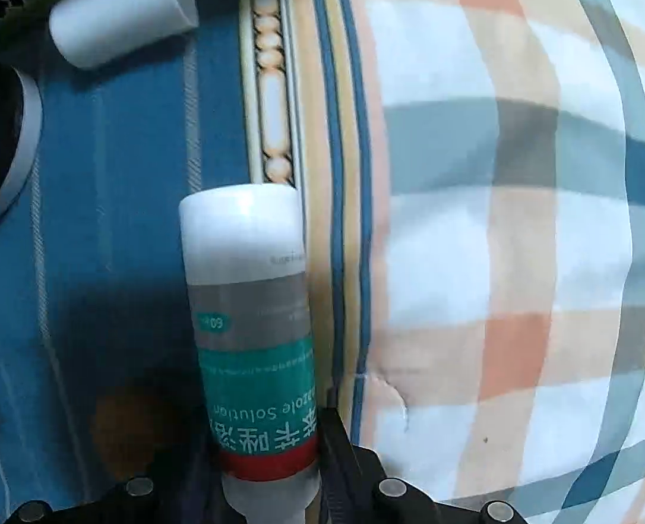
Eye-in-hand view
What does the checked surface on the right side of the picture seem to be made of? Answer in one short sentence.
It seems to be made of woven fabric.
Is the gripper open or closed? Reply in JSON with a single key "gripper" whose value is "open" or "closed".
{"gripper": "open"}
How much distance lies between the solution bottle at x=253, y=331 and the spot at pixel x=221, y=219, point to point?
27 mm
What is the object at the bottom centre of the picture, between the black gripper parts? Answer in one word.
Bottle
